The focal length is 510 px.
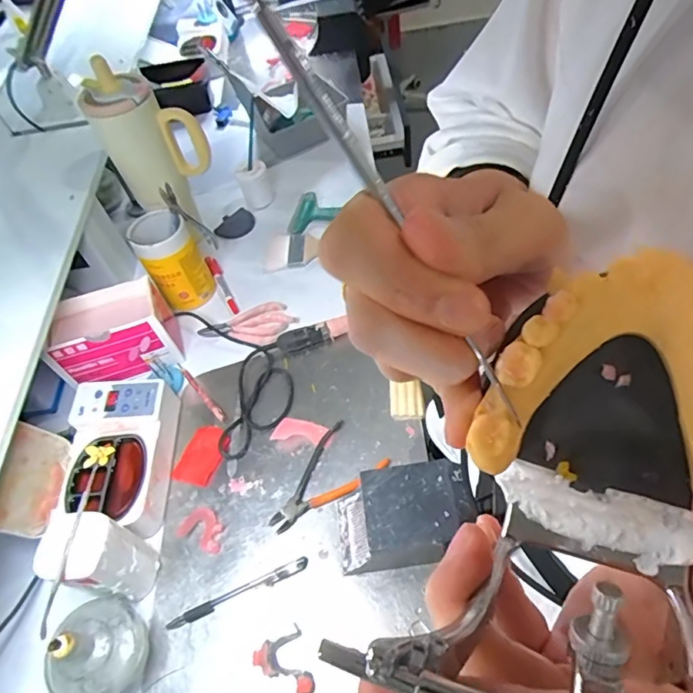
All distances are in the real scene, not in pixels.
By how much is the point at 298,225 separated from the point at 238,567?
0.543 metres

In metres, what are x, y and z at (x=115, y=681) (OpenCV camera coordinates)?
(-0.216, 0.313, 0.470)

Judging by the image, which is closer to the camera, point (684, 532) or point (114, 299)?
point (684, 532)

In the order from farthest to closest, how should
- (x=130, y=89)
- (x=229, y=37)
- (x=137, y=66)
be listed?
(x=229, y=37) → (x=137, y=66) → (x=130, y=89)

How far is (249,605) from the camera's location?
534 mm

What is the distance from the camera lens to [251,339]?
739mm

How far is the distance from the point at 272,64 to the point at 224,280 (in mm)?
701

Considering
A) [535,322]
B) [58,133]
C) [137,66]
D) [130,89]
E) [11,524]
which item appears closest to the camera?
[535,322]

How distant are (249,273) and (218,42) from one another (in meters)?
0.756

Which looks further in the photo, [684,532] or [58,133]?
[58,133]

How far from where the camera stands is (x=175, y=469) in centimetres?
64.0

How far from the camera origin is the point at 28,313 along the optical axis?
0.657m

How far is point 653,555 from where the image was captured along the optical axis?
138mm

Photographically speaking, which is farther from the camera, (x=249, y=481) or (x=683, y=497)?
(x=249, y=481)

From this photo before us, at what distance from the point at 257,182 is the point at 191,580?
0.638 m

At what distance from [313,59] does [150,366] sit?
87.0 cm

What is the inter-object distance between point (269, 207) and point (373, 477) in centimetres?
58.3

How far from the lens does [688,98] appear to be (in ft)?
0.591

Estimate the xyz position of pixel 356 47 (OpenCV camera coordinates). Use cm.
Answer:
(2.7, -75.0, 129.5)

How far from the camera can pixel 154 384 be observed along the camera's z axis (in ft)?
2.138

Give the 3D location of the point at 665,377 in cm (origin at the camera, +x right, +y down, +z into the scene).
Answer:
(8.6, 0.8, 13.5)

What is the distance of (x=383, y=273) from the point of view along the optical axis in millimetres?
130

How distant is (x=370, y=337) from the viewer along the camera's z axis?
5.56 inches
